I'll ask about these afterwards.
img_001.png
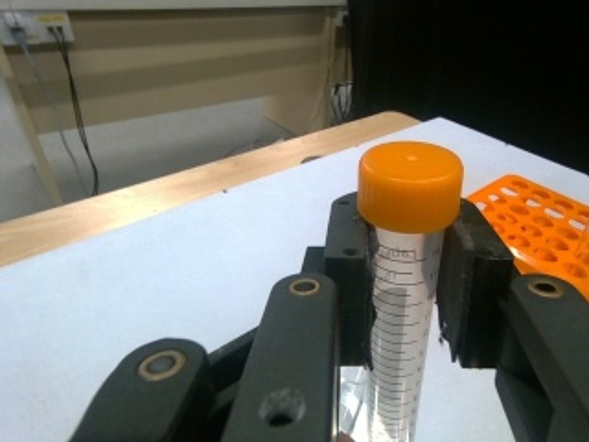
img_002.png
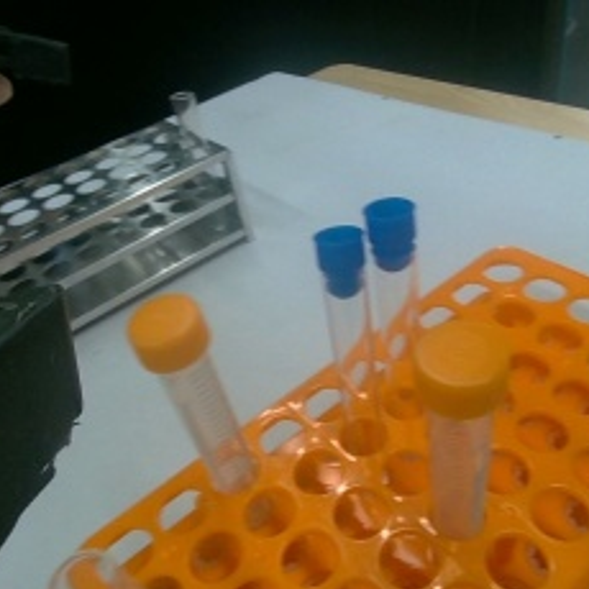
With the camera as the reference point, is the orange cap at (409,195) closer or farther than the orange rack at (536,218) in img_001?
Closer
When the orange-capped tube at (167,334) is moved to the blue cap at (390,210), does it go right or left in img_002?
Right
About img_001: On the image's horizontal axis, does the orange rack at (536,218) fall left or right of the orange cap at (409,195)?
Right
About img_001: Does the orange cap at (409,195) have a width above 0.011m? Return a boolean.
True
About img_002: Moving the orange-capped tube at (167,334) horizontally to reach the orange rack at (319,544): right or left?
Right
